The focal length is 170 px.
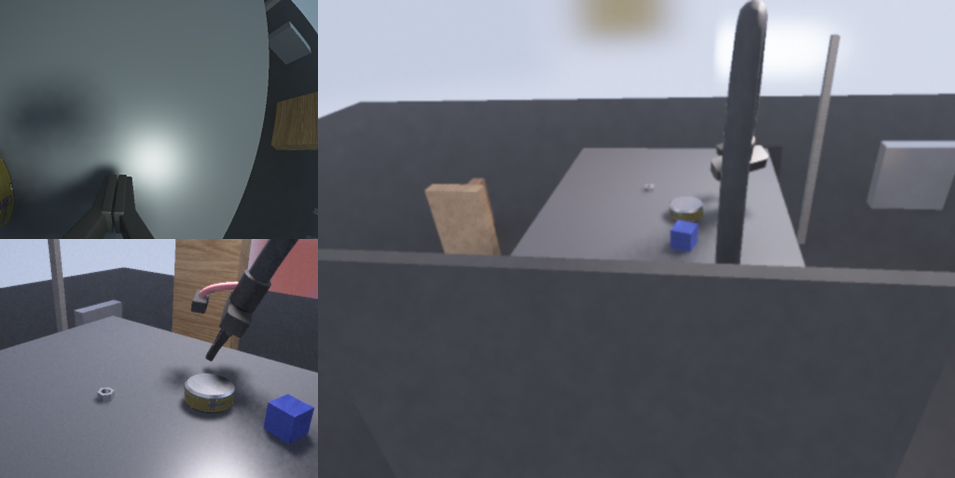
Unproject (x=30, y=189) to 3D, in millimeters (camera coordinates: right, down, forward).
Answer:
(-104, 56, 97)

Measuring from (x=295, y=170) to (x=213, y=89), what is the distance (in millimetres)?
1993

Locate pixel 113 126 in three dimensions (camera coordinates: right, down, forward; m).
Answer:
(-0.035, 0.005, 0.125)

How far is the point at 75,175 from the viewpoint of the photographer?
11.1 cm

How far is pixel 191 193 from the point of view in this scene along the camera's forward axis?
13.5 cm

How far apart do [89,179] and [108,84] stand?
78 mm

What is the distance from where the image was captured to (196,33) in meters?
0.16

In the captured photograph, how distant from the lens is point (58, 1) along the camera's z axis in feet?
0.41

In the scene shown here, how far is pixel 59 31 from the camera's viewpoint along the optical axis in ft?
0.40

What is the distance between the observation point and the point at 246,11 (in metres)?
0.20

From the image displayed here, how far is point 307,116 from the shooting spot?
0.96 metres

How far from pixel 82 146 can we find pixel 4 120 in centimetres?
7.9

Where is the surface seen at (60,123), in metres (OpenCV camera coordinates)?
(-0.077, 0.001, 0.113)

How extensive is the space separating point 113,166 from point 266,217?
1.74m

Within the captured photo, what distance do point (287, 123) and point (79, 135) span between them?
5.157 ft

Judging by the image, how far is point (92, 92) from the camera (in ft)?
0.41

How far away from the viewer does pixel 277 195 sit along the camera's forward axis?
1234 mm

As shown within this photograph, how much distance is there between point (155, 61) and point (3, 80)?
14.5 centimetres
